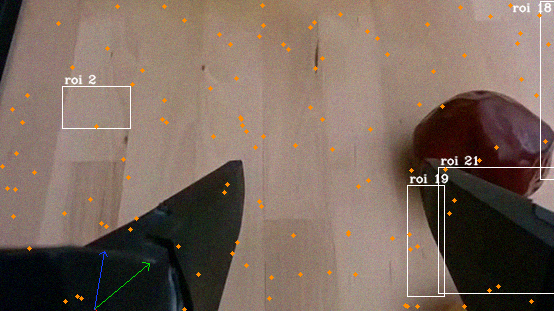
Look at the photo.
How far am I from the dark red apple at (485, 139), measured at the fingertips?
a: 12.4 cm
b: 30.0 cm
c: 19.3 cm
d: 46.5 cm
a
